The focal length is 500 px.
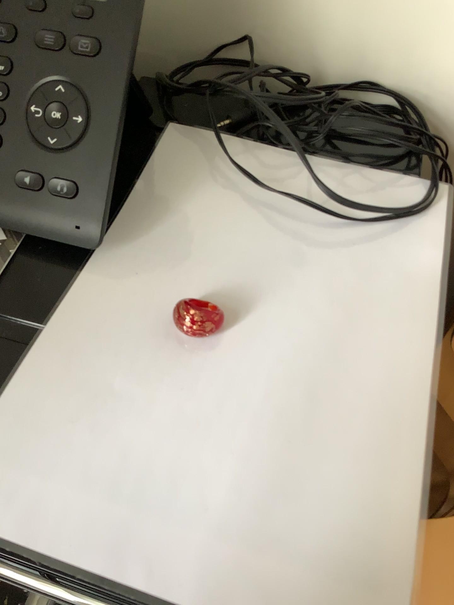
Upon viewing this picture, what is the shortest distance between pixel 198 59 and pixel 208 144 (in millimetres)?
131

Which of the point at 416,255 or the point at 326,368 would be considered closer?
the point at 326,368

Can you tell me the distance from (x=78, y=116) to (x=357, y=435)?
0.24m

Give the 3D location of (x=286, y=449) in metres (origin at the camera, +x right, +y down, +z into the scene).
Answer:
(0.03, 0.07, 0.25)

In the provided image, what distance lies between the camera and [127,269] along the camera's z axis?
1.02ft

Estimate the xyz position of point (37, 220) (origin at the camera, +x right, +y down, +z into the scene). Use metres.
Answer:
(-0.12, -0.05, 0.31)

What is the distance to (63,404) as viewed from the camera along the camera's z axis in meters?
0.26

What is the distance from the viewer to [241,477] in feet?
0.78

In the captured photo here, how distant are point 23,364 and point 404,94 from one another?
0.35m

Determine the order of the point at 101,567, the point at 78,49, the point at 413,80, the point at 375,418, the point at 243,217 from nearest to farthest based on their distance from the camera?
the point at 101,567
the point at 375,418
the point at 78,49
the point at 243,217
the point at 413,80

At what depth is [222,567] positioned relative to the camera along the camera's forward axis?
22 centimetres

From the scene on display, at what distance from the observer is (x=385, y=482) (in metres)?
0.24

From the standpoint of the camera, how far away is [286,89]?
15.6 inches

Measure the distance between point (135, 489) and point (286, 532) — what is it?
71 mm

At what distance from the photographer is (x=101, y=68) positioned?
0.29 meters

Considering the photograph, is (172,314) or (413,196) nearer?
(172,314)

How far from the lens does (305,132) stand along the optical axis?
0.38m

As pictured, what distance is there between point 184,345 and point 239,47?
294 mm

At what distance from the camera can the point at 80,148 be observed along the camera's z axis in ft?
0.97

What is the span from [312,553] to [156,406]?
0.10m

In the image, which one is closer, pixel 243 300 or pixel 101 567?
pixel 101 567

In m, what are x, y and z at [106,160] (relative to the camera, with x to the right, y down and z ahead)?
(-0.07, -0.08, 0.30)

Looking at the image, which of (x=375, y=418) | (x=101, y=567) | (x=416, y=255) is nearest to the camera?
(x=101, y=567)
